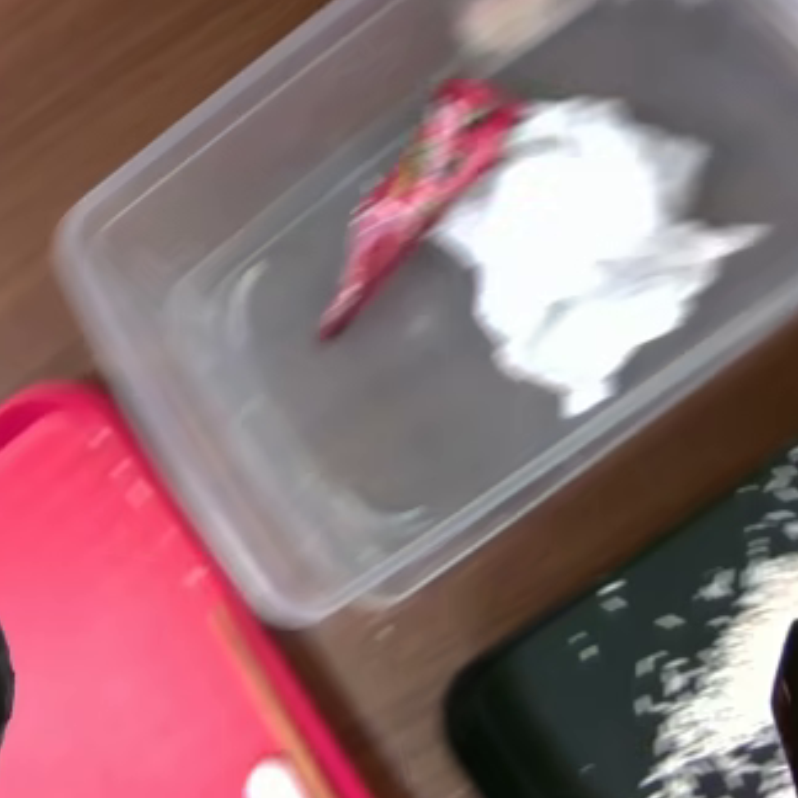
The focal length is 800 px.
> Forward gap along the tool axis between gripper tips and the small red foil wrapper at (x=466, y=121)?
approximately 29.2 centimetres
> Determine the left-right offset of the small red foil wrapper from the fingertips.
right by 3.1 centimetres
